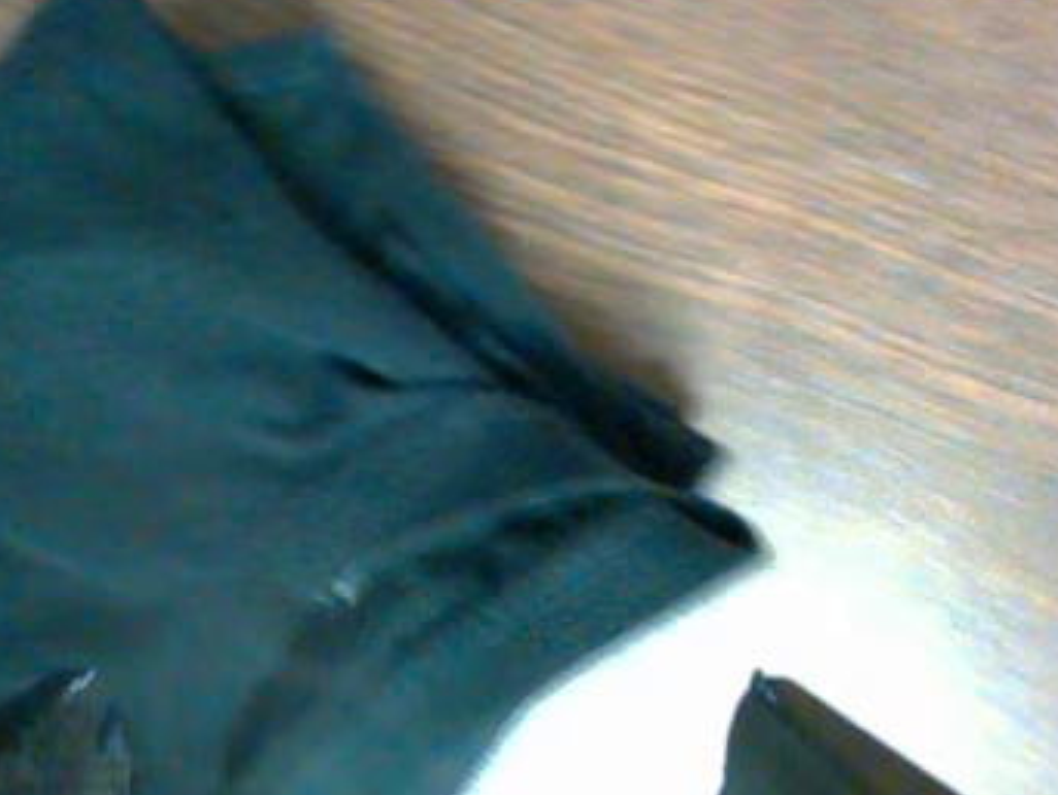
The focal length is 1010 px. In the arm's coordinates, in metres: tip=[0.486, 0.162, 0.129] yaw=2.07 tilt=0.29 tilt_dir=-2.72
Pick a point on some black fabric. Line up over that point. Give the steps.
Black fabric: at (187, 425)
Going straight down, the gripper lands at: (412, 470)
Offset right in the picture ≈ -0.044 m
Offset up in the picture ≈ 0.008 m
Picture right, in the arm's axes = (cos(yaw), sin(yaw)) = (cos(2.07), sin(2.07)) = (-0.479, 0.878)
Picture up, in the arm's axes = (-sin(yaw), cos(yaw)) = (-0.878, -0.479)
Move = offset right × picture right + offset up × picture up = -0.044 × (-0.479, 0.878) + 0.008 × (-0.878, -0.479) = (0.014, -0.042) m
Goal = tip + move = (0.486, 0.162) + (0.014, -0.042) = (0.500, 0.120) m
Distance to move = √(0.014² + (-0.042)²) = 0.044 m
Lined up to begin with (within 0.02 m)? 0.044 ≥ 0.02, so no
